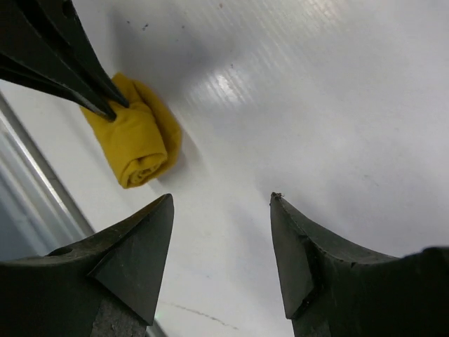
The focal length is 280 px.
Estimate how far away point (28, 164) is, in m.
0.296
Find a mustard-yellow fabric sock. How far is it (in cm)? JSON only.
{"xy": [141, 143], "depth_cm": 19.1}
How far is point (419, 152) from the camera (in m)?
0.163
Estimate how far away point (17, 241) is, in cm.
33.4
